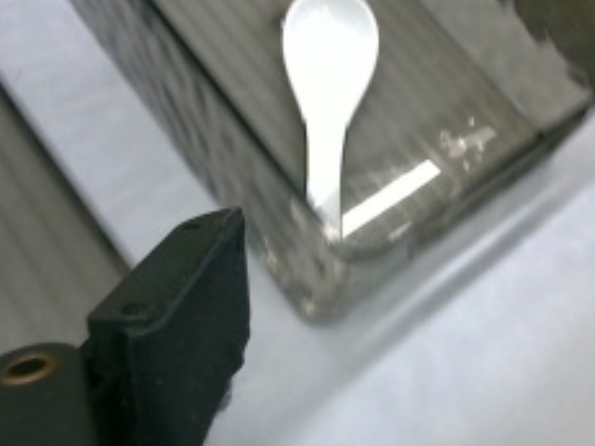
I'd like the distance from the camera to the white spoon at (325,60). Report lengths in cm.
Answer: Approximately 24.1 cm
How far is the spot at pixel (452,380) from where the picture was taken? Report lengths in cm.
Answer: Approximately 20.9 cm
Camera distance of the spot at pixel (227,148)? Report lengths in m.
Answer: Approximately 0.178 m
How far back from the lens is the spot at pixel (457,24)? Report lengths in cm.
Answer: Approximately 27.0 cm
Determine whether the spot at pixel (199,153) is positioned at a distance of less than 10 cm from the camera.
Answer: Nope
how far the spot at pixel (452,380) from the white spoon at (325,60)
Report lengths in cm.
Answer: Approximately 14.2 cm
